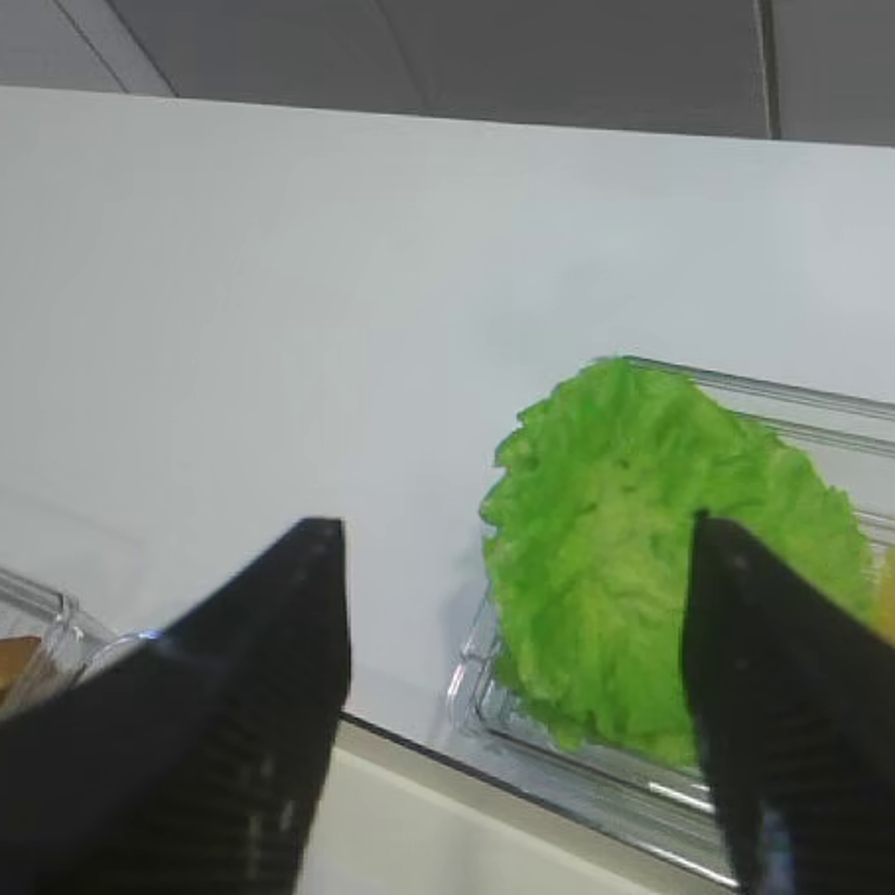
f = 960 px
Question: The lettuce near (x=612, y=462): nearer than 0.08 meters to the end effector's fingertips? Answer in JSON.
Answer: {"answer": false}

